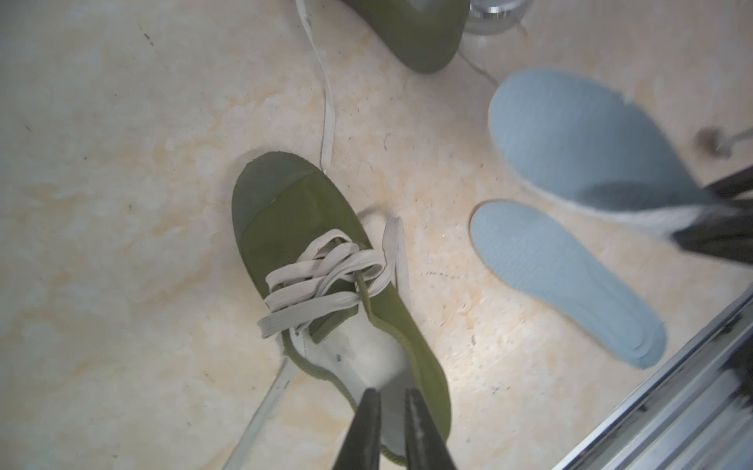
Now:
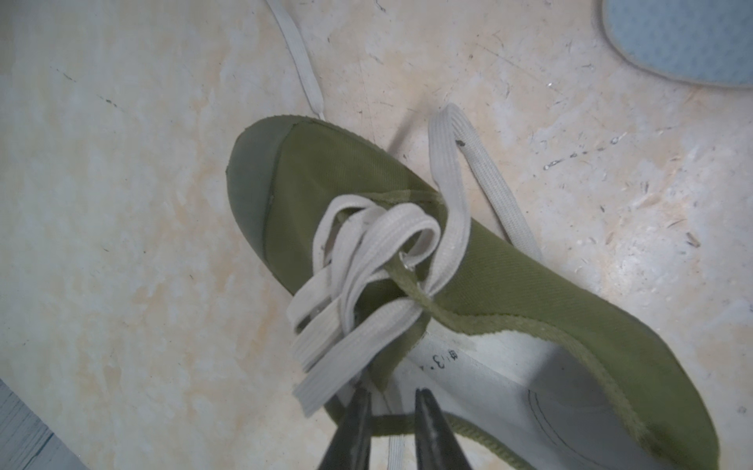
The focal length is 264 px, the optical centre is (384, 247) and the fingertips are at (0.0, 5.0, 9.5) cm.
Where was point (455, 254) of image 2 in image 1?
[383, 284]
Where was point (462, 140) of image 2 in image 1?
[396, 236]
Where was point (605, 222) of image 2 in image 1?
[443, 314]
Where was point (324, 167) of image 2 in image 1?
[325, 206]
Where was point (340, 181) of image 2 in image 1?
[332, 219]
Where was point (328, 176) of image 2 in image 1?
[325, 212]
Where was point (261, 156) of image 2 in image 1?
[281, 172]
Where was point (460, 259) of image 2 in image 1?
[384, 287]
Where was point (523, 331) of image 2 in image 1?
[394, 337]
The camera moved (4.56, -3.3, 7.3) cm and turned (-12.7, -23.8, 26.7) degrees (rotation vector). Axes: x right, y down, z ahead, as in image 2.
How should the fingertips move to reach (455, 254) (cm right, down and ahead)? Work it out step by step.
Same point in image 1: (383, 284)
Lens distortion: small, but non-square pixels can throw off triangulation
Depth ≈ 8.7 cm
Right of the camera = (x - centre x) · depth / focal length = (455 - 384) · 8.7 / 264 = 2.3 cm
Down from the camera = (y - centre y) · depth / focal length = (254 - 247) · 8.7 / 264 = 0.2 cm
From the fingertips = (right, down, depth) - fingertips = (2.3, 0.2, 8.7) - (0.0, 5.0, 9.5) = (2.3, -4.8, -0.8) cm
Between the fingers? no
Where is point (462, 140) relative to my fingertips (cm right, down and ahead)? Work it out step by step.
Same point in image 1: (396, 236)
Lens distortion: small
Corrected for the turn = (396, 236) rotated by (12.7, 23.8, -26.7) degrees = (491, 140)
Disparity in x = 491 - 462 = 29 px
Pixels from centre = 491 - 384 = 107 px
Depth = (focal length · move right - pixels from centre · move ahead) / disparity = (264 · 4.56 - 107 · 7.3) / 29 = (1203.84 - 781.1) / 29 = 422.74 / 29 = 14.6 cm
Right of the camera ≈ 4.4 cm
Down from the camera ≈ -5.6 cm
From the fingertips = (right, down, depth) - fingertips = (4.4, -5.6, 14.6) - (0.0, 5.0, 9.5) = (4.4, -10.6, 5.1) cm
Between the fingers? no
